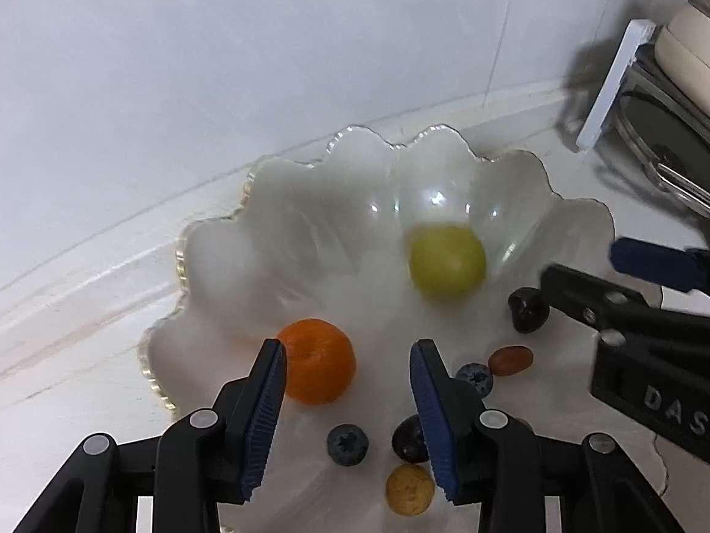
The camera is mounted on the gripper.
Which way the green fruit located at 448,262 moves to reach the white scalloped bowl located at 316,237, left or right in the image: left.
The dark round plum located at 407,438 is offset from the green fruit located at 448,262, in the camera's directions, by 29 millimetres to the left, 88 millimetres down and 42 millimetres back.
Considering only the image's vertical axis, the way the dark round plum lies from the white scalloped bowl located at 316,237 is down.
